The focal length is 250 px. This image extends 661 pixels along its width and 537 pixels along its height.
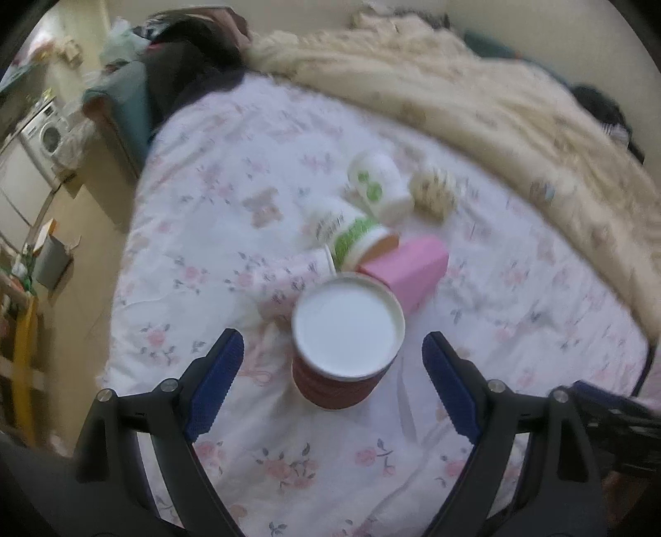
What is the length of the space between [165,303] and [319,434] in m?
0.215

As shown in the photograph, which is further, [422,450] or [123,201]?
[123,201]

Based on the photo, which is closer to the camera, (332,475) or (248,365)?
(332,475)

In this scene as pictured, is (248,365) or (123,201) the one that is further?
(123,201)

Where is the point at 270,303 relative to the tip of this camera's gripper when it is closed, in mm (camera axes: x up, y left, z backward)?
(3, 51, -78)

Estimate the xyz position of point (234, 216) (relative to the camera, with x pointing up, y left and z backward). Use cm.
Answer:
(6.6, 13.1, -32.0)

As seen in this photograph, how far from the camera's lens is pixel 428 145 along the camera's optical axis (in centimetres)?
40.6

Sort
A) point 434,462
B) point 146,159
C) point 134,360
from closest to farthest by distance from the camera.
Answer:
point 434,462, point 134,360, point 146,159

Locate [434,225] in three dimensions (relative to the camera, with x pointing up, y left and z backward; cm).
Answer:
(5.5, -14.1, -32.8)

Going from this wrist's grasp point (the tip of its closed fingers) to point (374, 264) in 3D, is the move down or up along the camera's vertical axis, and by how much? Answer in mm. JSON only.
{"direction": "up", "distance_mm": 35}

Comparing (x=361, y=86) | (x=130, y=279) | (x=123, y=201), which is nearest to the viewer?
(x=130, y=279)

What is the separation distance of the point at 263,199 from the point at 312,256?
0.164m

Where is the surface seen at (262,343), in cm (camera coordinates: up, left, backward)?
(-7.7, 6.9, -23.9)

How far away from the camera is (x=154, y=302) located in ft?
0.788

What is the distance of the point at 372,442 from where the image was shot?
190 millimetres

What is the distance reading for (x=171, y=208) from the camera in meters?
0.315

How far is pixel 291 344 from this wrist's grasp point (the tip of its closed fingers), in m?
0.124

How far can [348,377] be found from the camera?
0.114 meters

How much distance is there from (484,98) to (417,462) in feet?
2.327

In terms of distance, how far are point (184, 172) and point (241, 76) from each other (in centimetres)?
54.0

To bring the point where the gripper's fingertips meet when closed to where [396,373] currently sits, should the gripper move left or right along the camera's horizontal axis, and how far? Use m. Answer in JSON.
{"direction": "right", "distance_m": 0.063}

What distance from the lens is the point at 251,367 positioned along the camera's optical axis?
8.83 inches

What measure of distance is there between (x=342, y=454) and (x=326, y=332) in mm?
147

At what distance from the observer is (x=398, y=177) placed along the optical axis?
11.70 inches

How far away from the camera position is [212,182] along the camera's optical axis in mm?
348

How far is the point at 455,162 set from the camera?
38.1cm

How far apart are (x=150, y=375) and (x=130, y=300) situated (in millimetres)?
92
